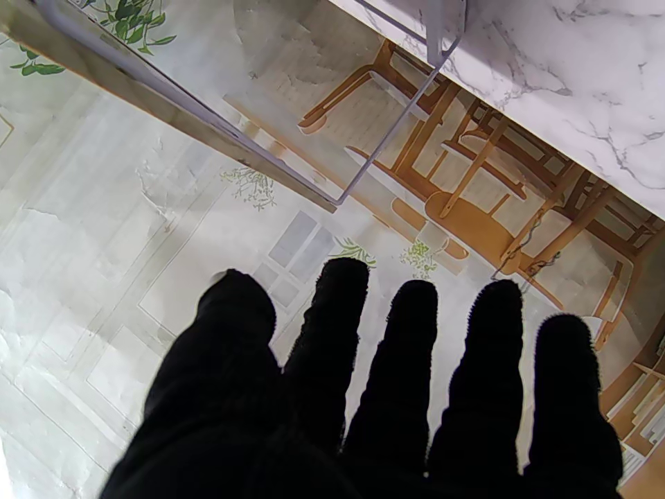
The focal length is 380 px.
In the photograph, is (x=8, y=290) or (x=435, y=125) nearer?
(x=435, y=125)

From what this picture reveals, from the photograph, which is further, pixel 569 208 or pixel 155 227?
pixel 155 227

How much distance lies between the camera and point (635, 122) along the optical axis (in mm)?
247

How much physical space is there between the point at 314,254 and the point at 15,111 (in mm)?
658

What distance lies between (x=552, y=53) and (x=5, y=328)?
36.25 inches

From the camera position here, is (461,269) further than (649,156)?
Yes

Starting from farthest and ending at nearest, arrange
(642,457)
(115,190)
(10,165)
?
(10,165), (115,190), (642,457)

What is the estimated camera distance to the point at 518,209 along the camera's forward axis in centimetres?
57.0

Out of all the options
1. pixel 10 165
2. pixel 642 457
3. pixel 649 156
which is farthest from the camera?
pixel 10 165

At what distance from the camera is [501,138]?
1.881ft

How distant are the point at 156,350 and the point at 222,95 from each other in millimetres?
444

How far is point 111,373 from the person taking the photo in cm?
67.0

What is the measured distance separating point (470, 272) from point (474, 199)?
0.117 meters

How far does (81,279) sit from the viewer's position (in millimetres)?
696

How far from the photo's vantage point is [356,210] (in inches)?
24.54

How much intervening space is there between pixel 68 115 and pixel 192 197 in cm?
30.9

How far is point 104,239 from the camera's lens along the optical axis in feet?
2.277

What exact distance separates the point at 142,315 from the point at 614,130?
0.689 m

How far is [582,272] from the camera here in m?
0.548

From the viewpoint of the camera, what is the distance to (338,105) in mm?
636

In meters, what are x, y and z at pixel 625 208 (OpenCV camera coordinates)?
(0.447, -0.063, 0.538)

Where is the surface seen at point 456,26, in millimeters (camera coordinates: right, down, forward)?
(99, -176, 298)

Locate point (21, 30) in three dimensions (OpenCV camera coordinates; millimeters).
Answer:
(-71, -50, 94)
